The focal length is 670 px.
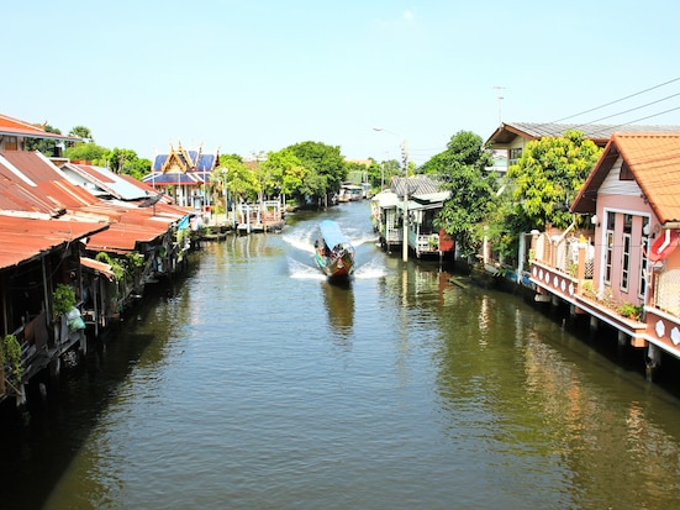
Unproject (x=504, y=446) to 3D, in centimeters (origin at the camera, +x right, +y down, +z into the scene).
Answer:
(332, 387, 1342)

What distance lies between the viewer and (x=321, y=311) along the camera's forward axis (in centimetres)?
2601

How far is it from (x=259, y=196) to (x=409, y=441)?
192 ft

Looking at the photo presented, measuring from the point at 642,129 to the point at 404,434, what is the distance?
3053 centimetres

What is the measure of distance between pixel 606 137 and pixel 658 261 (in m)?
17.0

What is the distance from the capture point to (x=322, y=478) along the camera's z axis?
12176mm

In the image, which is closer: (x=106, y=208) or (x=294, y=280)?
(x=106, y=208)

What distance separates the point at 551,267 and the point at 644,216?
5712mm

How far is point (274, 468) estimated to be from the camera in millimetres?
12542

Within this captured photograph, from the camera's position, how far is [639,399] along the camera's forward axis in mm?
15498

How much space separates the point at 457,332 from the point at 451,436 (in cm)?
881

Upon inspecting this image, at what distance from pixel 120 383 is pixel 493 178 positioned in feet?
78.0

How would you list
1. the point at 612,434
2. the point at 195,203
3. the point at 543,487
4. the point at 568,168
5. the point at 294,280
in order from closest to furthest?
the point at 543,487
the point at 612,434
the point at 568,168
the point at 294,280
the point at 195,203

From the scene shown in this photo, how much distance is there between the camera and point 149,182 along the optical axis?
63.5 meters

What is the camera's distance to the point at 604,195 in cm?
1963

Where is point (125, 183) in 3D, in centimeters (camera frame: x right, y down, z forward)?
(-1241, -414, 3885)

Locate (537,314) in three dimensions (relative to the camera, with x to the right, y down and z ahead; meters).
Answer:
(7.37, 2.21, 24.69)

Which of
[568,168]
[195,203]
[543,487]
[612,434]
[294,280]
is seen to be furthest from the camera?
[195,203]

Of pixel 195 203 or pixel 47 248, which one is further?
pixel 195 203

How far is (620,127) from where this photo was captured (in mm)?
36484

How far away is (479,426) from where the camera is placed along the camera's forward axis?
14.5m

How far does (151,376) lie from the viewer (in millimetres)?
17967
